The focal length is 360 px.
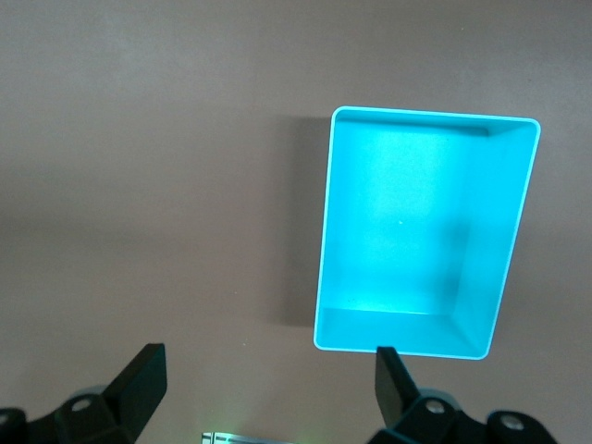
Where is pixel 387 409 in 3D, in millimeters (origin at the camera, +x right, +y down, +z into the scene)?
(32, 67, 129)

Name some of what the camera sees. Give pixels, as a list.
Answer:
- teal bin (398, 344)

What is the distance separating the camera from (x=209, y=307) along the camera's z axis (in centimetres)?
59.3

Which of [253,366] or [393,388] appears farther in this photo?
[253,366]

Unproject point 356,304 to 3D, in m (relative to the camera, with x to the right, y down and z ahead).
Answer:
(0.095, 0.132, 0.580)

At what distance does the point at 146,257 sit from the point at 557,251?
0.645m

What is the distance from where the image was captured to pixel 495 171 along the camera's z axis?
0.475 metres

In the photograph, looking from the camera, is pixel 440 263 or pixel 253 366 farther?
pixel 253 366

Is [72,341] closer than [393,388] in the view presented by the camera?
No

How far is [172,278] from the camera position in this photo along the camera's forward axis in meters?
0.582

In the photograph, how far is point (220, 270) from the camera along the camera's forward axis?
0.575 m

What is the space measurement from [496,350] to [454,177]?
0.309 metres

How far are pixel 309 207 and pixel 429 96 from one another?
23.1 cm

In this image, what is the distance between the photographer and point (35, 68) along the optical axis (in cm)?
50.4

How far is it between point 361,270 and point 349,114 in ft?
0.797

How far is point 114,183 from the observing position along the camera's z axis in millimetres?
543

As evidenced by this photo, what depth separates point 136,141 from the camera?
526mm

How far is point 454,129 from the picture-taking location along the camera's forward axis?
0.506m
